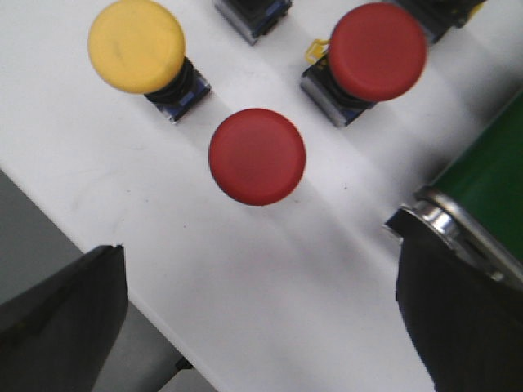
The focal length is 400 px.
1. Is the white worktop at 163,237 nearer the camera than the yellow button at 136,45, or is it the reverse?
the yellow button
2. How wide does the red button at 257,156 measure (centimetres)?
about 3.8 cm
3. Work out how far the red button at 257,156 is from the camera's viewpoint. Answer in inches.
about 6.2 in
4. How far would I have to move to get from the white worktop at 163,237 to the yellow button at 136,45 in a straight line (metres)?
about 0.112 m
